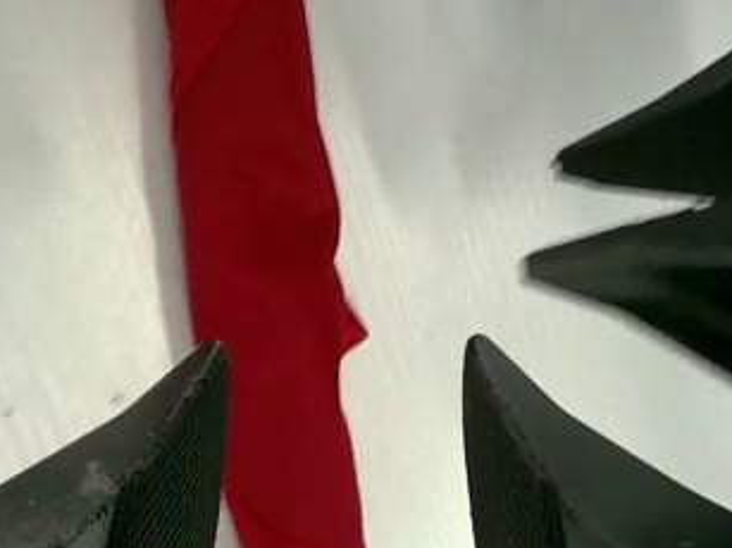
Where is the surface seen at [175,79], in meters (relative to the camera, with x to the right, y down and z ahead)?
(-0.049, -0.049, 0.234)

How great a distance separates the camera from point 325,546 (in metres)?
0.27

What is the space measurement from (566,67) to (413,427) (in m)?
0.13

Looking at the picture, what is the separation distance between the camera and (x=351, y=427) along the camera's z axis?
0.30 m

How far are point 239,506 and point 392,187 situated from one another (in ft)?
0.34

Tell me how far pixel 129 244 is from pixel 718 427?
0.27 m

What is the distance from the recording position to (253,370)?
25.5 centimetres

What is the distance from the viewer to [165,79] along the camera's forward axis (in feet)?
0.81

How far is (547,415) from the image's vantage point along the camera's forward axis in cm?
10.9

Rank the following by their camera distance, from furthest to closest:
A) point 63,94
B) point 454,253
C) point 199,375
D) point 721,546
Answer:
point 454,253, point 63,94, point 199,375, point 721,546

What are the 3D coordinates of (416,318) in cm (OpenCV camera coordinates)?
(1.5, 1.4, 30.7)

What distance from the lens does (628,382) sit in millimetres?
365

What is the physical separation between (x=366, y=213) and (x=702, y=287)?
103 millimetres

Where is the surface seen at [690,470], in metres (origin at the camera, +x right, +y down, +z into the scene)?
(0.133, 0.081, 0.396)

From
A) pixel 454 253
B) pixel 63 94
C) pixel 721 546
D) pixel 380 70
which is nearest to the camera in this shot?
pixel 721 546

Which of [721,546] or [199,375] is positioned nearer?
[721,546]

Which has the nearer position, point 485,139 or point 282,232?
point 282,232

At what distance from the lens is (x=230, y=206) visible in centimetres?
24.3

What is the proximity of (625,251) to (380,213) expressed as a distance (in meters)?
0.09

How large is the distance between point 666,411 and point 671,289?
0.16 meters

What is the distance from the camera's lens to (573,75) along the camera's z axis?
1.026ft

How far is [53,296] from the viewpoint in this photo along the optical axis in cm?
24.6

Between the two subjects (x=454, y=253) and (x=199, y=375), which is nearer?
(x=199, y=375)
